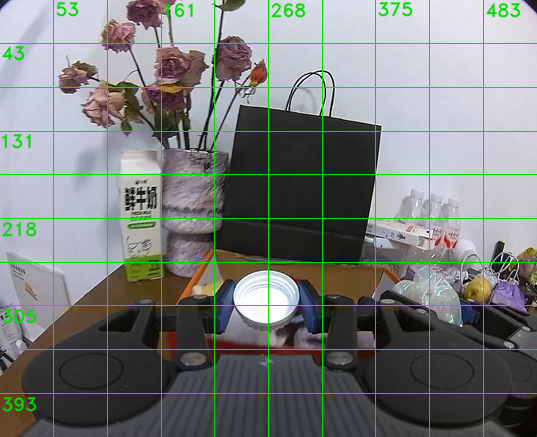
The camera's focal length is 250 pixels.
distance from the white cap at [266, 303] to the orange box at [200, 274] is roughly 23.0 cm
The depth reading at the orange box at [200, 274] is 34.6 cm.
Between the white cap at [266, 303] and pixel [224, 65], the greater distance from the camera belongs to pixel [224, 65].
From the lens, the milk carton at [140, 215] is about 39.5 cm away.
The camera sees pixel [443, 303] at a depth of 13.5 cm.
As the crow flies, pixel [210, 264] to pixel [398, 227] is 35.4 cm.
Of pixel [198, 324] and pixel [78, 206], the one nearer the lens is pixel [198, 324].
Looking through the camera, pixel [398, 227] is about 43.8 cm away.
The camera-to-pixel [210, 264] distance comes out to 39.9 cm.
